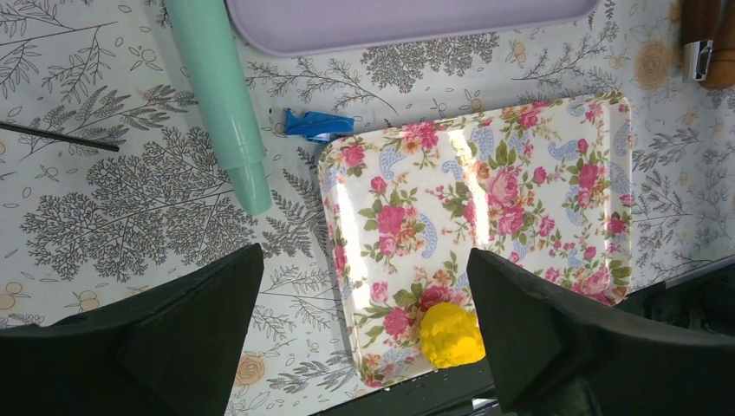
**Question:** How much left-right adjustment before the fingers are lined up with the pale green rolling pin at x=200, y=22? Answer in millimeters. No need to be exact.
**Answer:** 99 to the left

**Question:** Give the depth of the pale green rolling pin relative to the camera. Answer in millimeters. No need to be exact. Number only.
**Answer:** 220

